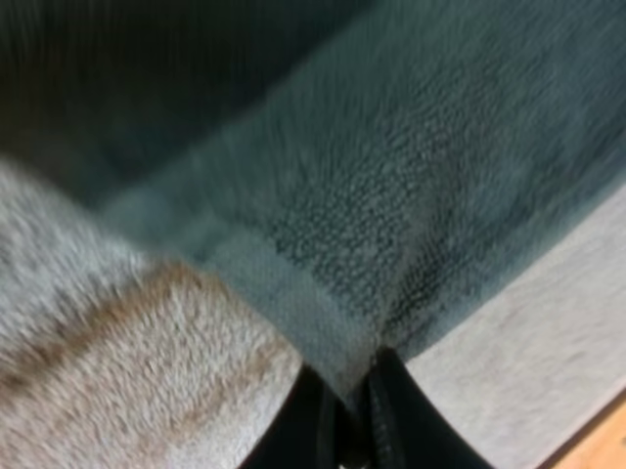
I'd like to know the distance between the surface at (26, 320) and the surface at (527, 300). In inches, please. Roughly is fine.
~6in
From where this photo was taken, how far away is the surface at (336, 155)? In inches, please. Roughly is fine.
I'd estimate 5in.
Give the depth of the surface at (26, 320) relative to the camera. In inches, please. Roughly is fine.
I'd estimate 6in.
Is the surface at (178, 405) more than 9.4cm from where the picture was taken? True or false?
True
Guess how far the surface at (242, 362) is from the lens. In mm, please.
The camera is 181mm from the surface at (242, 362).
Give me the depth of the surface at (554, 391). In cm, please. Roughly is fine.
It's about 22cm away.
